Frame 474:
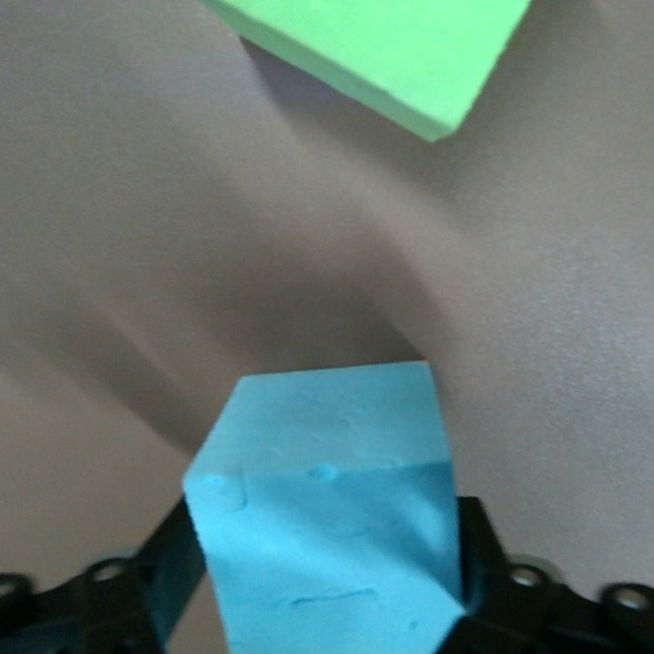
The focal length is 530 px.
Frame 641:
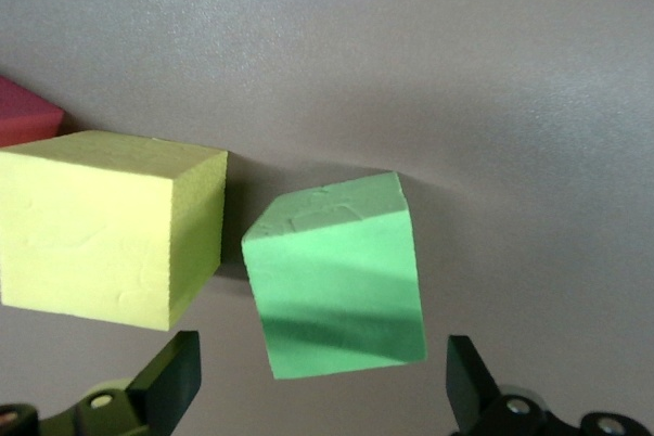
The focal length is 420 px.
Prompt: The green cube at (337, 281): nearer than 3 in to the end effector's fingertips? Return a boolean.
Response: True

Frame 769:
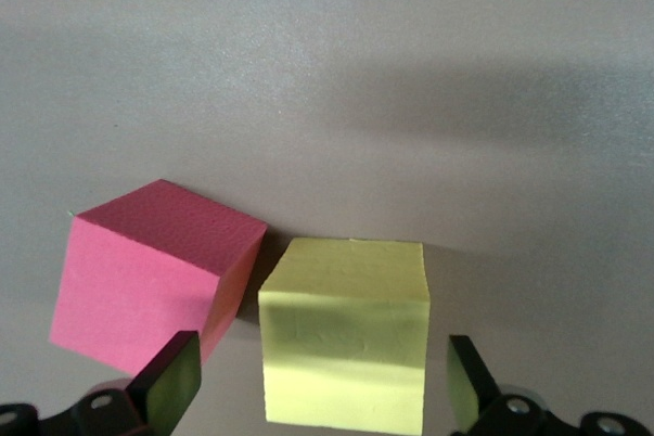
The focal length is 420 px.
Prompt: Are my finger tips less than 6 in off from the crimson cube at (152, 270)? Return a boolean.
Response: True

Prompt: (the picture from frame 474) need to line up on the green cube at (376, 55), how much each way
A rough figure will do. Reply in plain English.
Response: To face the green cube at (376, 55) head-on, the hand should translate 0 in right and 5 in up.

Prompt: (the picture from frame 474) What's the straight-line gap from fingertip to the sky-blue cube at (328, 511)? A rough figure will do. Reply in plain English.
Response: The distance from the fingertips to the sky-blue cube at (328, 511) is 2 in.

